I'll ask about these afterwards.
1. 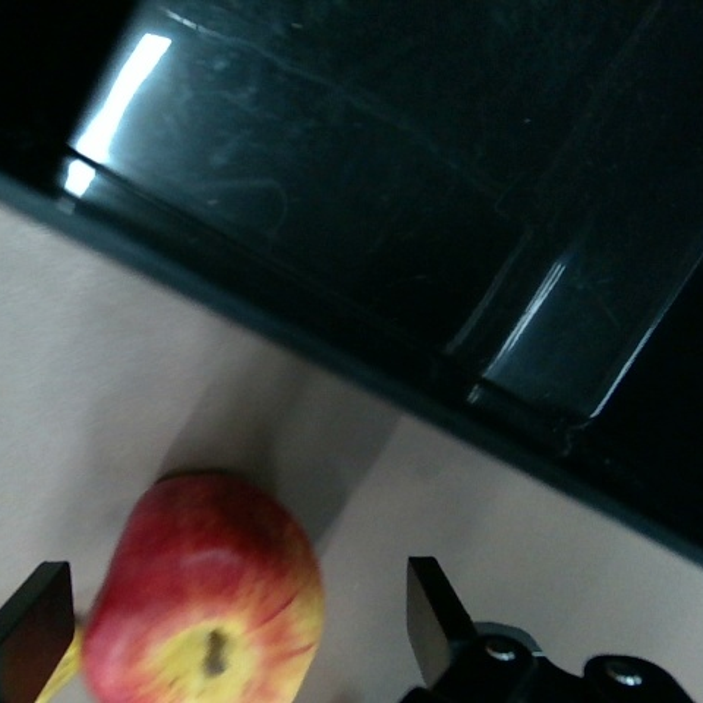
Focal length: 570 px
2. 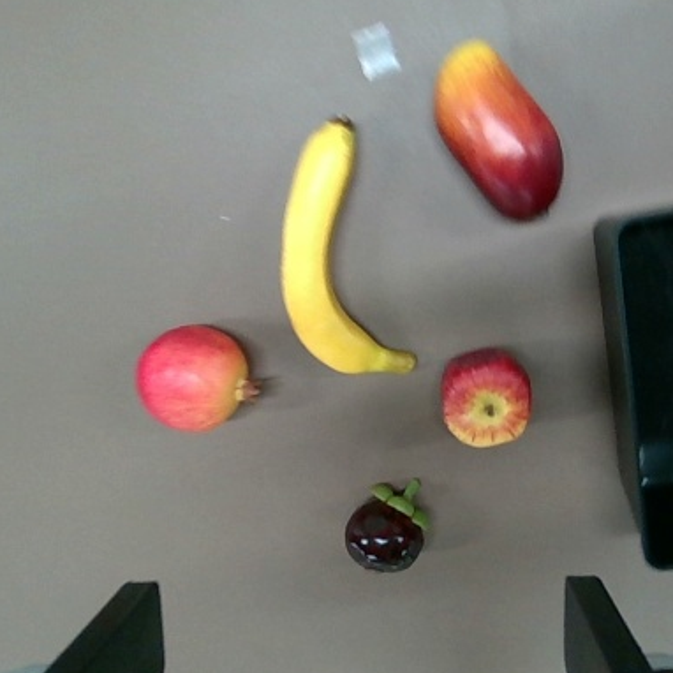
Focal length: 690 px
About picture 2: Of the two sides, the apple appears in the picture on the right.
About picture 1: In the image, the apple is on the left.
